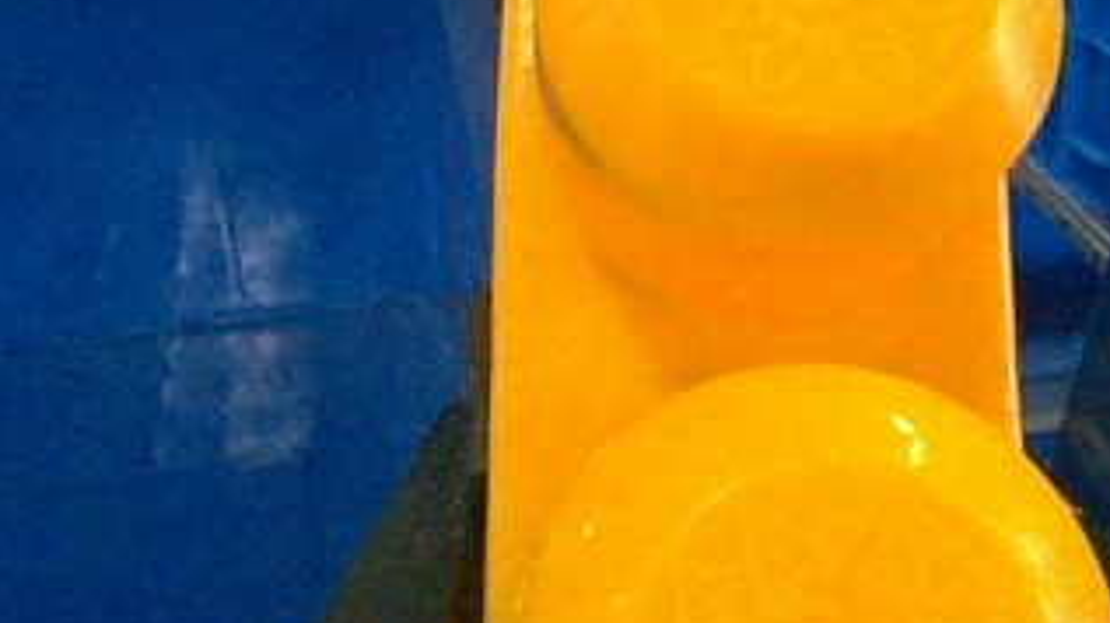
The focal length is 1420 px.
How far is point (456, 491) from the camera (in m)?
0.077
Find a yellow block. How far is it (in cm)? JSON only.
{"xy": [779, 428], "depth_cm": 6.7}
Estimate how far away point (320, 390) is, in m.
0.563
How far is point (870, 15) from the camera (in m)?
0.066
